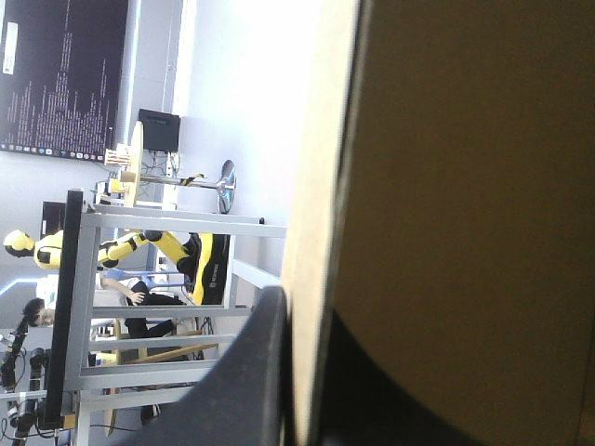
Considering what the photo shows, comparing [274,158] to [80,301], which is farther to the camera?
[274,158]

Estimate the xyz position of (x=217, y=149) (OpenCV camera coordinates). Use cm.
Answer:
(-68.1, -45.6, 410.0)

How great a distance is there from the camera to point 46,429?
165.0cm

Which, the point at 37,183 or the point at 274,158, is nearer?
the point at 274,158

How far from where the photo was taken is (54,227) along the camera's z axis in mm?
4780

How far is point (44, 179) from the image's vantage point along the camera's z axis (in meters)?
4.920

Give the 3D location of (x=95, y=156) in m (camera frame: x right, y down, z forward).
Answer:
(-2.188, -0.482, 5.115)

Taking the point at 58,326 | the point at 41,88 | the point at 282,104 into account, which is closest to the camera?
the point at 58,326

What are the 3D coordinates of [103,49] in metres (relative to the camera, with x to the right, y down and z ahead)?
(-2.071, -1.647, 5.069)

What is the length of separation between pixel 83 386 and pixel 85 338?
0.615ft

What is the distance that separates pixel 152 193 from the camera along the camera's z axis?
5400 mm

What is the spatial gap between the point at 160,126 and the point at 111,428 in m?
3.452

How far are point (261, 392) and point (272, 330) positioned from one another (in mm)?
21

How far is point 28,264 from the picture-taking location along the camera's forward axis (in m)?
4.637

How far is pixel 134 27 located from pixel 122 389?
4.261 m

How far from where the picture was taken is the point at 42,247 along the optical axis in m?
3.374

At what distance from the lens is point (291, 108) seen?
113.23 inches

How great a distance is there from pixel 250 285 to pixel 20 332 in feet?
4.729

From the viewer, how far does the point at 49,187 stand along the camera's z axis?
16.203 ft

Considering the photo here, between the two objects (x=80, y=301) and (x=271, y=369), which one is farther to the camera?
(x=80, y=301)

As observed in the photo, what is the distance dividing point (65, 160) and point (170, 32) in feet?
6.111

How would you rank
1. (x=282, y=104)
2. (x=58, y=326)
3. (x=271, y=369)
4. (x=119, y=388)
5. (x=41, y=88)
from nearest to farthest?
1. (x=271, y=369)
2. (x=58, y=326)
3. (x=119, y=388)
4. (x=282, y=104)
5. (x=41, y=88)

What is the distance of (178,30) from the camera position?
5.371 meters
